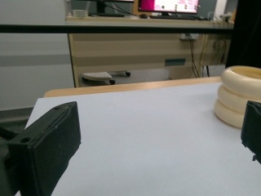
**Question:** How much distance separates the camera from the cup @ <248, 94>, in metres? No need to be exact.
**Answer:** Somewhere near 0.29 metres.

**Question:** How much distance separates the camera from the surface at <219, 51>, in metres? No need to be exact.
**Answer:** Somewhere near 1.70 metres.

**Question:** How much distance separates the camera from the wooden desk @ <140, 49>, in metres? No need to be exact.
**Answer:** Somewhere near 1.52 metres.

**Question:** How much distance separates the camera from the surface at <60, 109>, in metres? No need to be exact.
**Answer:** Somewhere near 0.09 metres.

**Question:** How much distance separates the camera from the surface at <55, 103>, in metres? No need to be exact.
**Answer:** Somewhere near 0.41 metres.

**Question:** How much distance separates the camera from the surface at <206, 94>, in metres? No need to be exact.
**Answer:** Somewhere near 0.46 metres.

